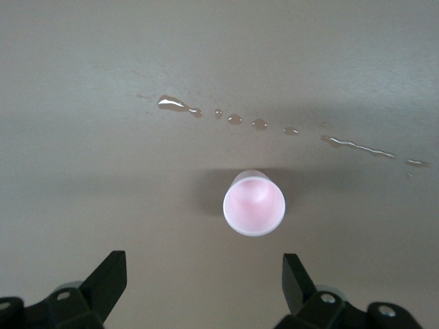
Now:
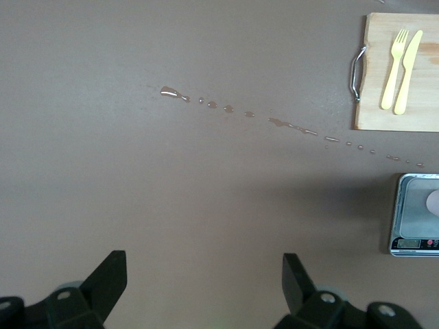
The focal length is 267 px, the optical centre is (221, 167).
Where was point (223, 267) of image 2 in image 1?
out of view
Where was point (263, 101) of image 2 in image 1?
[310, 111]
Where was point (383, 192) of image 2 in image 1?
out of view
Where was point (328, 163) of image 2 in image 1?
[408, 198]
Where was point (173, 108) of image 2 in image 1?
[177, 127]
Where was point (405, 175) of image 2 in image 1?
out of view
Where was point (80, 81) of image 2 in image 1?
[45, 93]
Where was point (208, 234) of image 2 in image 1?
[233, 295]
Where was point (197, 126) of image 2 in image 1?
[213, 151]
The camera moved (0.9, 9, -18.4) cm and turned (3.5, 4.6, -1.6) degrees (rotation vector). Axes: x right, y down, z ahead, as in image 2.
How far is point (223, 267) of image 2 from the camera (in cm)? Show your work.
Same point in image 1: out of view, so can't triangulate
Depth by eye ≈ 64.1 cm
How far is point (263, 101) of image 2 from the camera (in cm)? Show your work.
Same point in image 1: (310, 111)
Lens distortion: small
With the camera's turn undone = (310, 111) rotated by (-3.5, -4.6, 1.6) degrees = (287, 131)
Disparity in y = 131 - 101 = 30 px
Pixels from centre = 131 - 167 = -36 px
Depth = (focal length · move down - pixels from centre · move ahead) / disparity = (267 · 9 - (-36) · (-18.4)) / 30 = (2403 - 662.4) / 30 = 1740.6 / 30 = 58.0 cm
